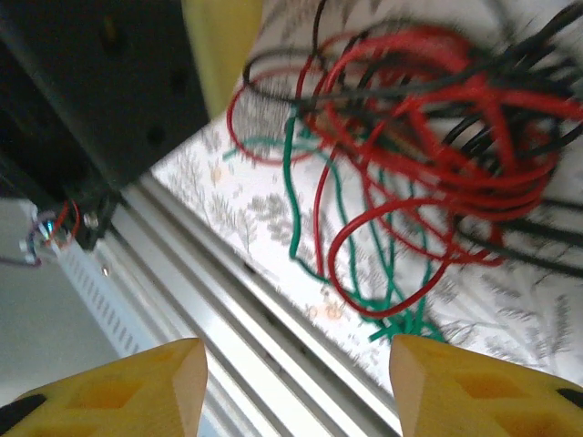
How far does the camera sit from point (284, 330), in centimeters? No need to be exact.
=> about 23 cm
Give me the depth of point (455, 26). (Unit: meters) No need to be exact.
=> about 0.18 m
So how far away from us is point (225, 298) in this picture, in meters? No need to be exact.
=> about 0.26 m
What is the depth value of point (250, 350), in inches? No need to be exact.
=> about 10 in
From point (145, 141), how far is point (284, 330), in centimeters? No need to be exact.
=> about 17 cm
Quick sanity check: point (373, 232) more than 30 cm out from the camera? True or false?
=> false
